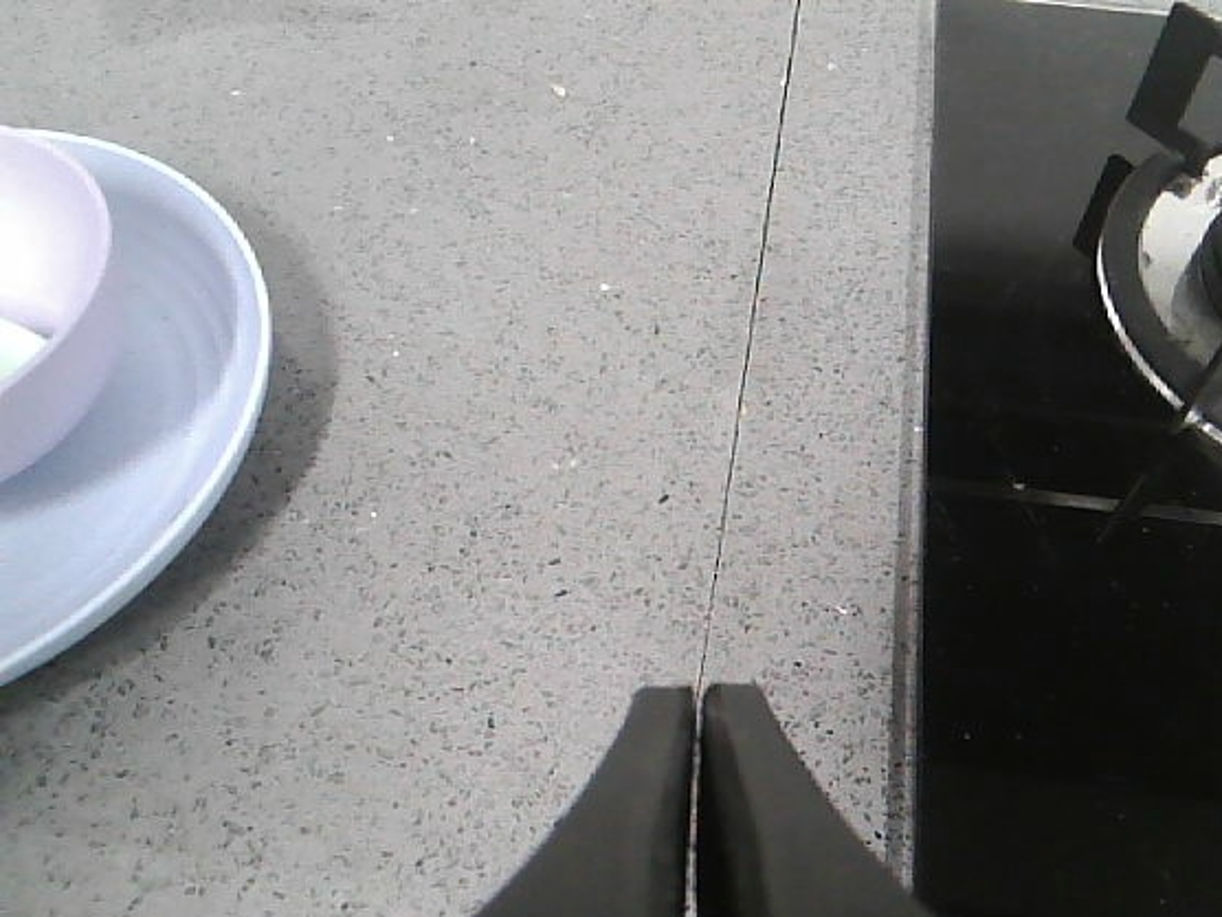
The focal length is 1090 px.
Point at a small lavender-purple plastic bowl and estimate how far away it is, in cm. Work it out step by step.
Pixel: (56, 229)
Edge pixels: (59, 150), (59, 443)
Span in the image = 443 - 150 = 293 px
Actual span: about 9.4 cm
Depth = focal length * actual span / span in the image = 1090 * 9.4 / 293 = 35.0 cm
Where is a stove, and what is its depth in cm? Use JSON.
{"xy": [1165, 709], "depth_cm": 30.6}
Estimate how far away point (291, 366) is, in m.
0.37
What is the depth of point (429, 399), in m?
0.37
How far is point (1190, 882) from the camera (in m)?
0.28
